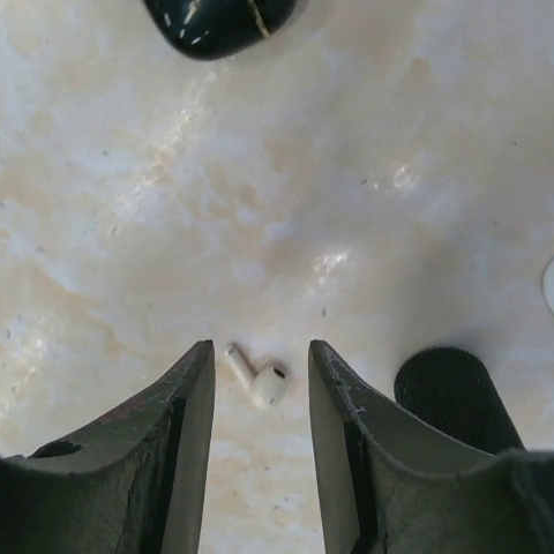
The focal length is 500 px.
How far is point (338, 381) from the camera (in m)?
0.107
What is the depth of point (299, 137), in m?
0.171
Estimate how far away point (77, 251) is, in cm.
19.8
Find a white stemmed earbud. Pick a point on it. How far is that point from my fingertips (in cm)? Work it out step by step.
Where the fingertips would meet: pixel (261, 349), depth ≈ 14.9 cm
White stemmed earbud: pixel (266, 386), depth ≈ 21.4 cm
Ahead = object depth - fingertip depth = 21.4 - 14.9 = 6.5 cm
Right of the fingertips ≈ 0.0 cm
Down from the fingertips ≈ 2.5 cm
Straight-line distance = √(ahead² + right² + down²) = √(6.5² + 0.0² + 2.5²) = 7.0 cm
